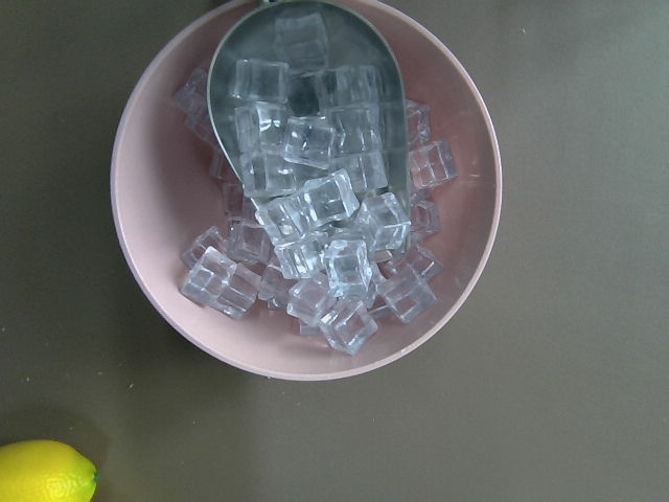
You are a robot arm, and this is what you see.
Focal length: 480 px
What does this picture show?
A pink bowl of clear ice-like cubes with a scoop resting in it sits on a grey-brown surface, with a yellow lemon partly visible at the lower left.

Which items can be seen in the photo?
Bowl, clear cubes, scoop, lemon

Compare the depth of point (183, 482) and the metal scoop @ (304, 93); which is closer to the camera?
The metal scoop @ (304, 93) is in front.

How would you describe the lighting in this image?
The lighting is dim and fairly soft, with bright highlights on the clear cubes.

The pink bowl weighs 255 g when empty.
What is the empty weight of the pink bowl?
255 g

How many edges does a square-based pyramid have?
Eight edges

